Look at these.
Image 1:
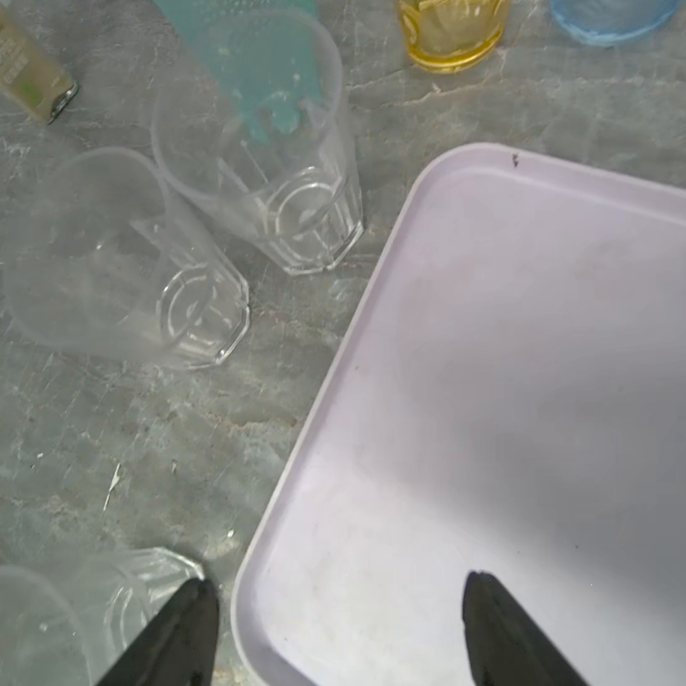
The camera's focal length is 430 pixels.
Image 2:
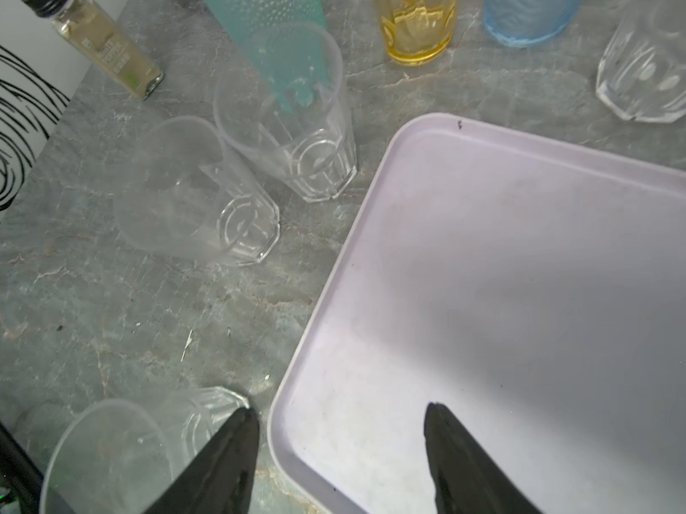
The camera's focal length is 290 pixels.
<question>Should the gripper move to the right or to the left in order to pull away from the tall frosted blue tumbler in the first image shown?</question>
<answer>left</answer>
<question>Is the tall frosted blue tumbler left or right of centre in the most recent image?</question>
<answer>right</answer>
